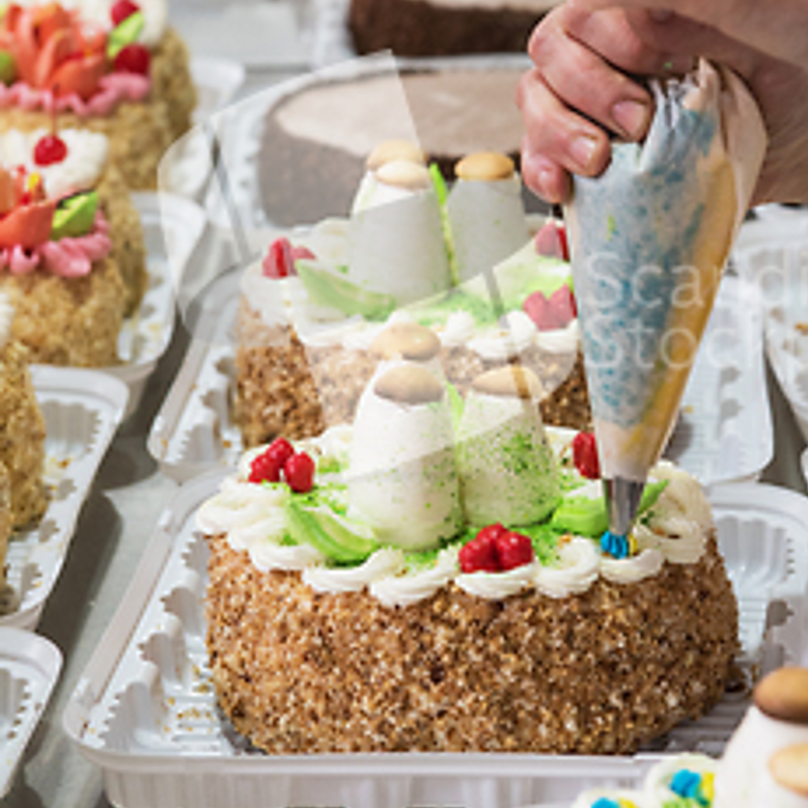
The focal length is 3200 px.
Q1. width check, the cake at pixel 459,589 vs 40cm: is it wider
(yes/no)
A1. No

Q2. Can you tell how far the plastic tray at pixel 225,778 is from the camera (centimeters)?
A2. About 116.7cm

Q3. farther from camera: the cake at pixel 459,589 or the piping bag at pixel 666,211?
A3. The cake

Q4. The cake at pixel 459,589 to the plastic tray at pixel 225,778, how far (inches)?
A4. About 4.3in

